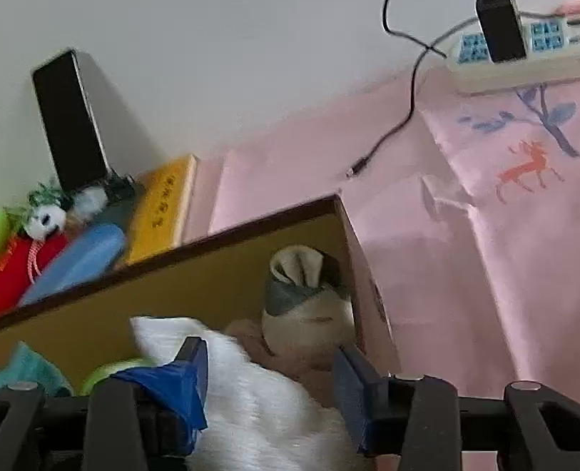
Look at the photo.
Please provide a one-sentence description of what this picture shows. A gripper is positioned over an open brown box containing crumpled white plastic and other items, on a surface with a pink covering, with a power strip, a black cable and several colourful objects in the background.
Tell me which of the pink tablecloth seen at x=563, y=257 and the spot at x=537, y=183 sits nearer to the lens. pink tablecloth seen at x=563, y=257
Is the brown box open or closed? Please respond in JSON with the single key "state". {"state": "open"}
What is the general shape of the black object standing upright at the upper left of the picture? A flat rectangular slab
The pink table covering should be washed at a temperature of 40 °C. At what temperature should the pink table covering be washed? 40 °C
